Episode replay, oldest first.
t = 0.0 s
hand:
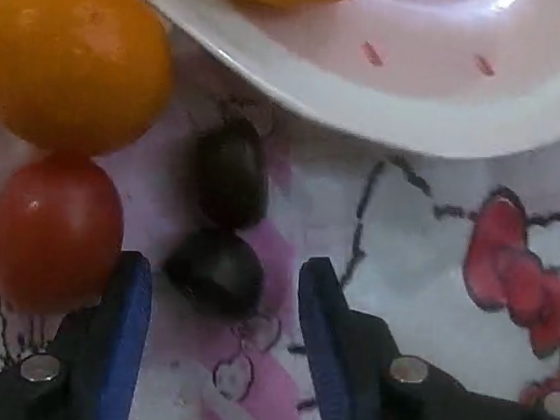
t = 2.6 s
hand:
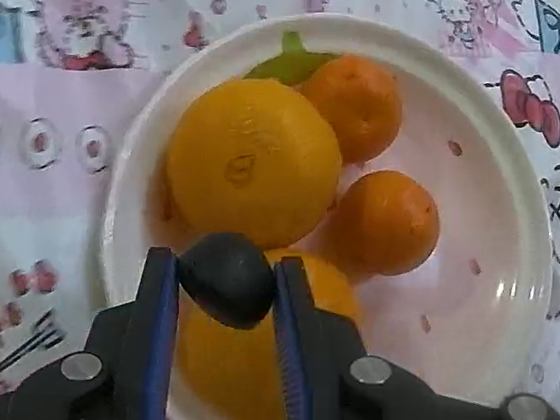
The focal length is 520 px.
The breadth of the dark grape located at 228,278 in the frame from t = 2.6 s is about 2.2 cm.
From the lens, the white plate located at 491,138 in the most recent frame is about 22.9 cm away.
